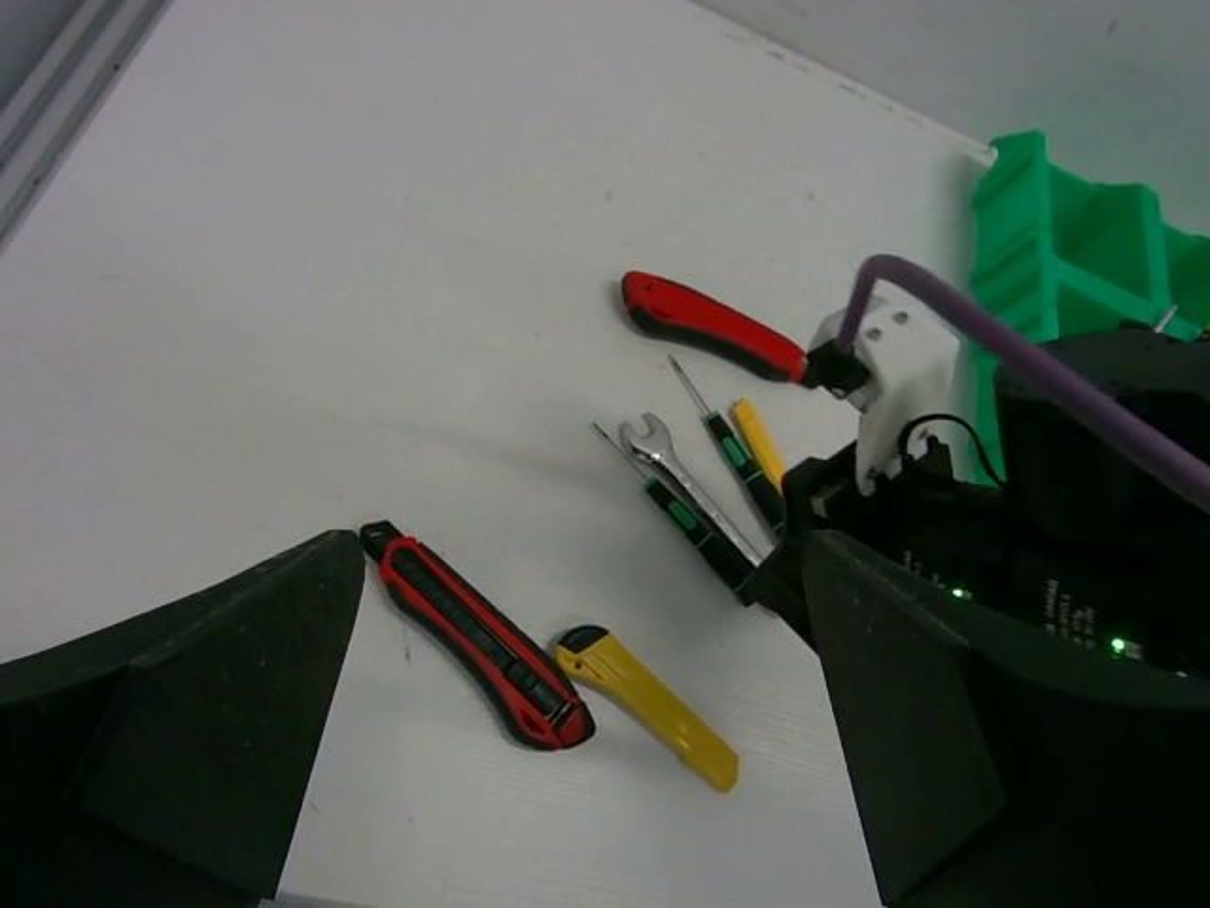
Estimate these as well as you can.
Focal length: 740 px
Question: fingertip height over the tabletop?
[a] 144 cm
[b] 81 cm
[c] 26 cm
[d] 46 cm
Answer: c

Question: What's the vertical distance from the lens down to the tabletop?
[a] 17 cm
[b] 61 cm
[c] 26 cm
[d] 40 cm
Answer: d

